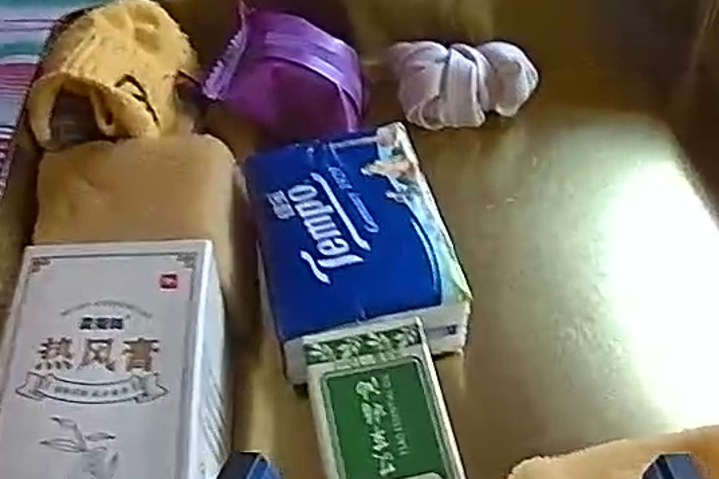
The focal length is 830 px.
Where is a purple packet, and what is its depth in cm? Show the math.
Pixel: (283, 79)
Edge pixels: (261, 134), (324, 31)
Apparent size = sqrt((324 - 261)^2 + (134 - 31)^2) = 121 px
Physical size ≈ 4.2 cm
Depth = focal length * physical size / apparent size = 830 * 4.2 / 121 = 28.8 cm
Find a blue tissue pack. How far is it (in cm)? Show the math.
Pixel: (357, 254)
Edge pixels: (261, 270), (448, 234)
Apparent size = sqrt((448 - 261)^2 + (270 - 234)^2) = 190 px
Physical size ≈ 5.4 cm
Depth = focal length * physical size / apparent size = 830 * 5.4 / 190 = 23.6 cm
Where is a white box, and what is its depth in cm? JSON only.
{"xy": [102, 415], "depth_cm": 16.7}
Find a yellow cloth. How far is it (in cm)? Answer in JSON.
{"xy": [122, 106], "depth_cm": 24.1}
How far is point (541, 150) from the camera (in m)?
0.319
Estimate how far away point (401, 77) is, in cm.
29.8
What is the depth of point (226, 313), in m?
0.219
